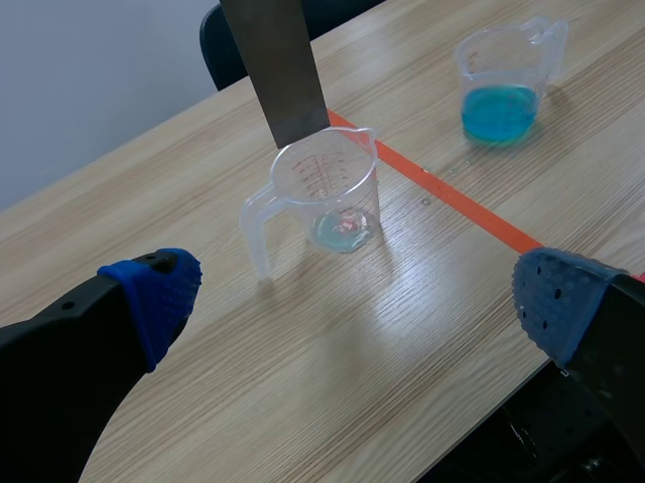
In this photo, of the blue liquid near (x=498, y=113) and the thin metal sheet, the one closer to the camera is the thin metal sheet.
The blue liquid near (x=498, y=113) is roughly 2.9 in across.
